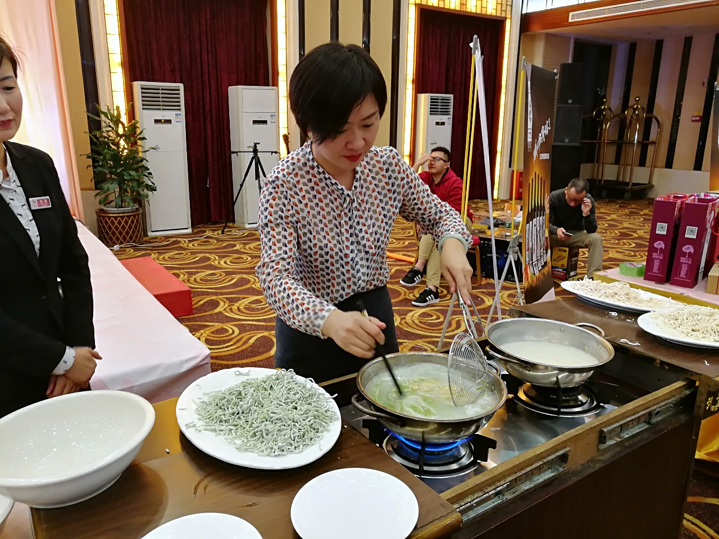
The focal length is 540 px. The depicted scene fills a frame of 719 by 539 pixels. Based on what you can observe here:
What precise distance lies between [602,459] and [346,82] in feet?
2.94

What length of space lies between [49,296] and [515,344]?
112 centimetres

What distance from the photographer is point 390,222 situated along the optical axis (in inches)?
53.1

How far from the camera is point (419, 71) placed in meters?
8.01

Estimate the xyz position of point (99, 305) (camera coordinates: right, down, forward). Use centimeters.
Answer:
(-125, 17, 260)

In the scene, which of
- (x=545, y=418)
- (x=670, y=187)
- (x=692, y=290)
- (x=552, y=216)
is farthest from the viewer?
(x=670, y=187)

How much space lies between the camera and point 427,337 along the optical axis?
345 cm

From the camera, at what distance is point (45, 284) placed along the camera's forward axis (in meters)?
1.26

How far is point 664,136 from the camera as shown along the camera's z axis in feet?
31.8

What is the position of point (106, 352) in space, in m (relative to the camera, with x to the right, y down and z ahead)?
(-0.98, 0.32, 2.11)

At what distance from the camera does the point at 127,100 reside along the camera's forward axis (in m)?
5.86

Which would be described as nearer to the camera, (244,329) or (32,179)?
(32,179)

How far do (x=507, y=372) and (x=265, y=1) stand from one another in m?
6.46

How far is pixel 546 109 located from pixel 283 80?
4.88 meters

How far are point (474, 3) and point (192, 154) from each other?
4975 millimetres

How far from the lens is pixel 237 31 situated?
642 cm

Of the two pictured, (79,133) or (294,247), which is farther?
(79,133)

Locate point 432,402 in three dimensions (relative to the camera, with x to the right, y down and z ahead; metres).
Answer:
(0.14, 0.25, 1.03)

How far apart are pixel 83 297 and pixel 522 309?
1.25m

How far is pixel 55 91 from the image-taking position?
4.95m

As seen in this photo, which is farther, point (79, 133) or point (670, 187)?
point (670, 187)

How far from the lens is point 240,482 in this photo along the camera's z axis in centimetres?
82

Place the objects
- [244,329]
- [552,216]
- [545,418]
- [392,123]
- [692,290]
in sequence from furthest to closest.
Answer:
[392,123] → [552,216] → [244,329] → [692,290] → [545,418]
